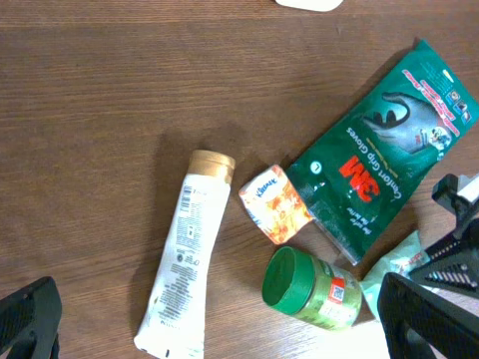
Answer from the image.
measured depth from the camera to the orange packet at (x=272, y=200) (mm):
352
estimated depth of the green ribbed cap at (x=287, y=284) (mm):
315
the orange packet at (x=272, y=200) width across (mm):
56
